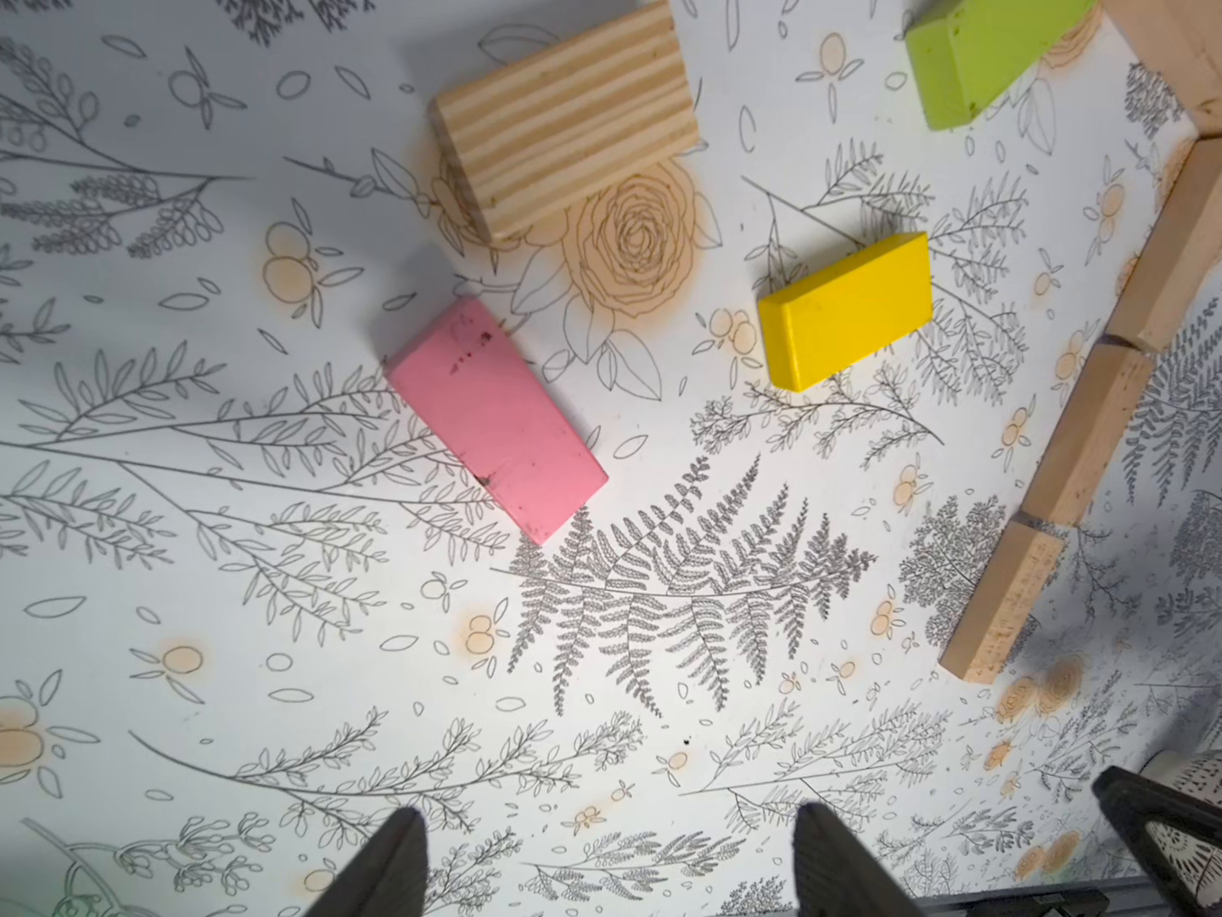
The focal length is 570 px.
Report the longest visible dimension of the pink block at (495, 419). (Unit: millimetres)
61 millimetres
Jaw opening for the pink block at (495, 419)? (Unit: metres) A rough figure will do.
0.03 metres
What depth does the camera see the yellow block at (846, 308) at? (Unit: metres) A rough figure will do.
0.18 metres
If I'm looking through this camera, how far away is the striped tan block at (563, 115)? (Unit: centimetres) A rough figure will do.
13 centimetres
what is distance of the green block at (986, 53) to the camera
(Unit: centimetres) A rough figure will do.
17 centimetres
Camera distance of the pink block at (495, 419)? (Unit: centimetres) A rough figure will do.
15 centimetres
